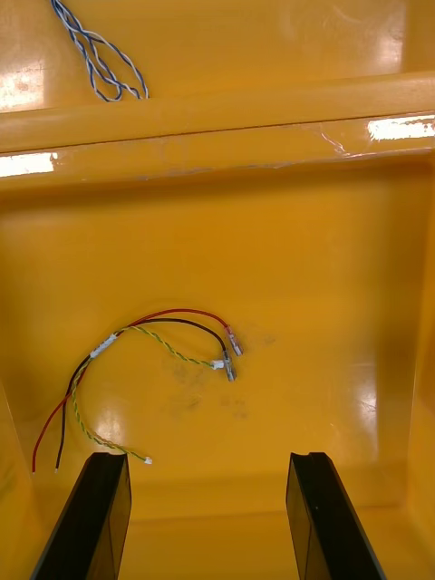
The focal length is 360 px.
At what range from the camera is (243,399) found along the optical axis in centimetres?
26.1

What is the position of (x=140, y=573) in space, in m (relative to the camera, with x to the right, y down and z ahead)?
(-0.051, 0.211, 0.263)

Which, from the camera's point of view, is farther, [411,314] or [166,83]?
[411,314]

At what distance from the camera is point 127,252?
22.9 cm

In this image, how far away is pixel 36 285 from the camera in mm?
235

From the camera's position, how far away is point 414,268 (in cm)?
23.3

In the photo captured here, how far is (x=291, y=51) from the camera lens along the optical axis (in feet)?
0.642

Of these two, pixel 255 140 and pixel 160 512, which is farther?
pixel 160 512

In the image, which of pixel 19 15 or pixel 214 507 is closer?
pixel 19 15

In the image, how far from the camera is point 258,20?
0.191 m

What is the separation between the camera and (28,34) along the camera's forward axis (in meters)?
0.193

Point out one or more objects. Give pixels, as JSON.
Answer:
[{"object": "loose cable", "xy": [169, 348]}]

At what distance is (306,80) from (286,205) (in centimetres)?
7.0

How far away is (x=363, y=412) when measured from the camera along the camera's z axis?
0.870ft

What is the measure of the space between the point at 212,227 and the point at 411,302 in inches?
5.65

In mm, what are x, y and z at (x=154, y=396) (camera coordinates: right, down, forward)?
(-40, 78, 260)

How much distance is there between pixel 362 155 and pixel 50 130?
0.436 ft

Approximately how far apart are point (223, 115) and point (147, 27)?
0.303 ft
